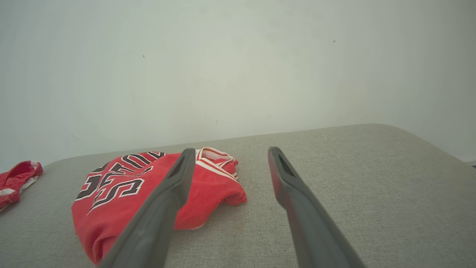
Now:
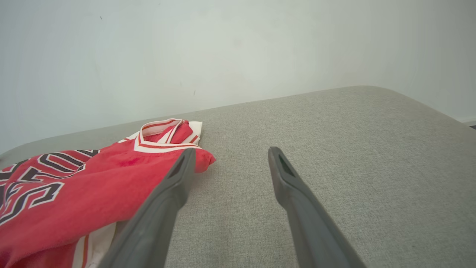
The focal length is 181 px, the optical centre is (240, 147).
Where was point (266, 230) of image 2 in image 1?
[287, 257]
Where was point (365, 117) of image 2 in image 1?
[377, 157]
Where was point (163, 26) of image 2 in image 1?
[196, 67]
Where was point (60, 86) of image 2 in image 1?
[102, 111]
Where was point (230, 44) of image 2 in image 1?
[252, 82]
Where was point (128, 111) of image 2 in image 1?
[158, 136]
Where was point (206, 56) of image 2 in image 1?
[231, 92]
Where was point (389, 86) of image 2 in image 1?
[402, 122]
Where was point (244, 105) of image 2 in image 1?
[265, 138]
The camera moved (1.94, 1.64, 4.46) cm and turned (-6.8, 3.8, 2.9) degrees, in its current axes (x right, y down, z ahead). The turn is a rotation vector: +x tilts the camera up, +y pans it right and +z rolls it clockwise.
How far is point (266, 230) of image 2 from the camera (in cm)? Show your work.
Same point in image 1: (287, 257)
Lens distortion: small
Without the rotation = (287, 257) rotated by (6.8, -3.8, -2.9) degrees = (277, 226)
Shift in x = 277 - 266 = 11 px
Pixels from centre = 277 - 240 = 37 px
Depth = (focal length * move right - pixels from centre * move ahead) / shift = (181 * 1.94 - 37 * 4.46) / 11 = (351.14 - 165.02) / 11 = 186.12 / 11 = 16.9 cm
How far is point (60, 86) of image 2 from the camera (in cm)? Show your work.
Same point in image 1: (102, 111)
Lens distortion: too large to triangulate
Depth by eye ≈ 54.4 cm
